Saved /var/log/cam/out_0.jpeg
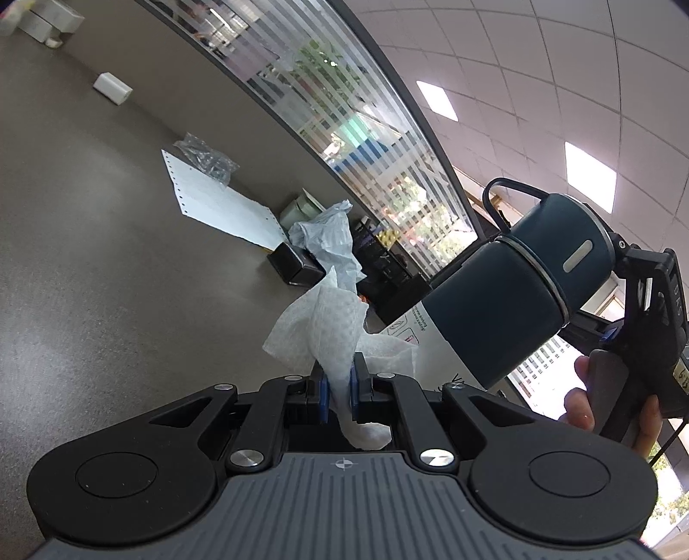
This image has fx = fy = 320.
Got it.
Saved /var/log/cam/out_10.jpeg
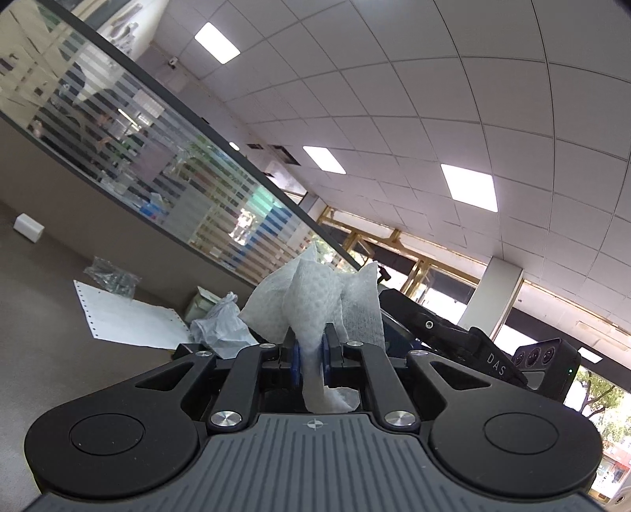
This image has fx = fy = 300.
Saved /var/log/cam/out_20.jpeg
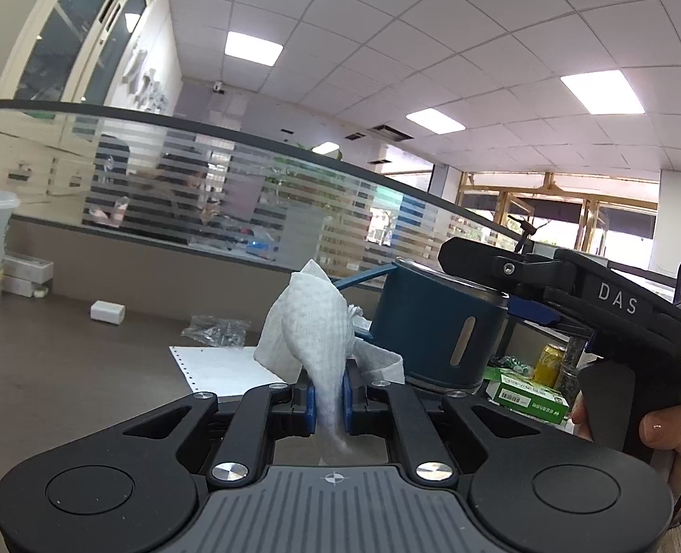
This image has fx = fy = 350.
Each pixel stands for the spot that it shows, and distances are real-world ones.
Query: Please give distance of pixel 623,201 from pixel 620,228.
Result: roughly 336mm
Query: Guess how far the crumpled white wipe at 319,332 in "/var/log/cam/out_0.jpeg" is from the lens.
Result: The depth is 126mm.
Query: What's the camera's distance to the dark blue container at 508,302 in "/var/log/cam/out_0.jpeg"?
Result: It's roughly 138mm from the lens.
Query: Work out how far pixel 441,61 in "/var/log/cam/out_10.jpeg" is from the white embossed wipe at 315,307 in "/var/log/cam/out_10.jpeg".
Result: approx 2048mm
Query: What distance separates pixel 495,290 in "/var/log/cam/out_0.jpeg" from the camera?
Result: Estimated at 142mm.
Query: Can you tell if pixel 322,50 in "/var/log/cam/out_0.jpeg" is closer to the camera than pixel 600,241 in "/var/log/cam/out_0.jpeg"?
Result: no
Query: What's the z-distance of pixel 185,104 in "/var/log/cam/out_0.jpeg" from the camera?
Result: About 381mm from the camera.
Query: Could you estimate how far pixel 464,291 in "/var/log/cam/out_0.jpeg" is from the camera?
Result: Maybe 153mm.
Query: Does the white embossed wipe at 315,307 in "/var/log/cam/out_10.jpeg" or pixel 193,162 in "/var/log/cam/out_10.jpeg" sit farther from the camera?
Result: Pixel 193,162 in "/var/log/cam/out_10.jpeg", it's more distant.
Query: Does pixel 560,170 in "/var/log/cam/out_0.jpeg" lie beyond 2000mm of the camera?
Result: yes
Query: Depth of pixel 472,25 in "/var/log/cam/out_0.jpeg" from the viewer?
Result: It's about 1746mm away.
